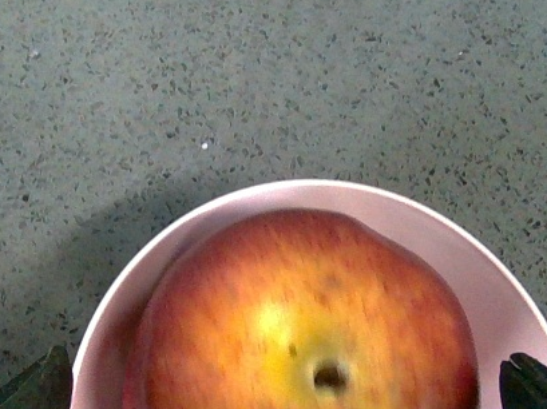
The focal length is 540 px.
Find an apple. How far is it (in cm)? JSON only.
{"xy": [302, 384], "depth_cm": 8.9}
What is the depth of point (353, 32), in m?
0.208
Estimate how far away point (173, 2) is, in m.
0.204
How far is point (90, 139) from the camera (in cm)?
17.9
